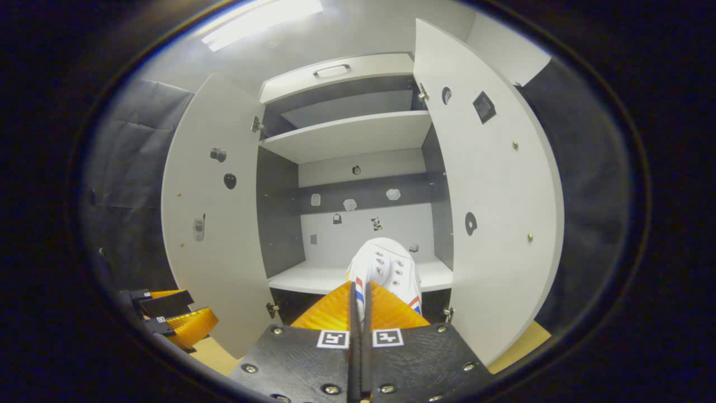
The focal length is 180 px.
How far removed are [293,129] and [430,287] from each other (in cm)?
77.4

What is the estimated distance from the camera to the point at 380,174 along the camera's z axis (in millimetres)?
656

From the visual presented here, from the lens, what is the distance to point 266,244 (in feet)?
1.498

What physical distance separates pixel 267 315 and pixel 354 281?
0.427m

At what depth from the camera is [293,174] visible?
667mm

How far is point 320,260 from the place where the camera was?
26.52 inches

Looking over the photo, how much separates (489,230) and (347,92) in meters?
0.570

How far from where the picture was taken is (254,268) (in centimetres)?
37.4

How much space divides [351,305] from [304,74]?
0.668 m

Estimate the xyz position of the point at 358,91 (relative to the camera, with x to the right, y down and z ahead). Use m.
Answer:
(-0.001, -0.420, 0.471)

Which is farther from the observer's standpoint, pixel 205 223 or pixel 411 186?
pixel 411 186

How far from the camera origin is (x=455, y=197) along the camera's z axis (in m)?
0.311

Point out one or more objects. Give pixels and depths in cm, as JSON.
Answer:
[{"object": "shoe cabinet", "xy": [347, 162], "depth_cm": 66.3}]

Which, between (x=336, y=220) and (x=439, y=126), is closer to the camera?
(x=439, y=126)

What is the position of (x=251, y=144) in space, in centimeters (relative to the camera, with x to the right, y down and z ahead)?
(-29.3, -19.2, 40.1)

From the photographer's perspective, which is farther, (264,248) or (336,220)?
(336,220)

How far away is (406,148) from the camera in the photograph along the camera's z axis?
63.2 cm

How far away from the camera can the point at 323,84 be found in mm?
412
